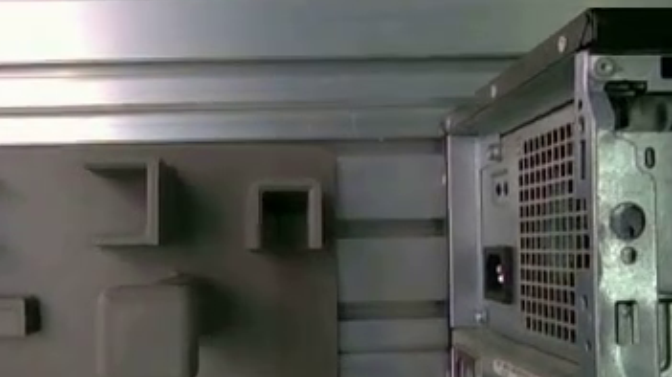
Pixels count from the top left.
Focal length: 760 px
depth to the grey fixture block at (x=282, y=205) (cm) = 34.6
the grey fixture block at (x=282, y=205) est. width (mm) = 33
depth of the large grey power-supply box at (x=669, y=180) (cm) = 19.9
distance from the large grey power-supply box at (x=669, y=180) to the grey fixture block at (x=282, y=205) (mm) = 178
